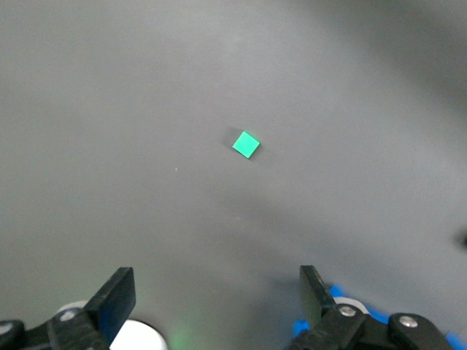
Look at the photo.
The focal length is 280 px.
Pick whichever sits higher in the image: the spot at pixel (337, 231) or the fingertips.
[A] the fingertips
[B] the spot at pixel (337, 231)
B
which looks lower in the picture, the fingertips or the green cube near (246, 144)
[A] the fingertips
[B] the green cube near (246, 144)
A
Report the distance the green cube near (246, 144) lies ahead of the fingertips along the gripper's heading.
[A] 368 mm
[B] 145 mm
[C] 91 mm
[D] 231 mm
A
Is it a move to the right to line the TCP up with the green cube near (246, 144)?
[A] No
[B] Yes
B
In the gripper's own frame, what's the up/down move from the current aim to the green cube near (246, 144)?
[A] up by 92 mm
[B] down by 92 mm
A
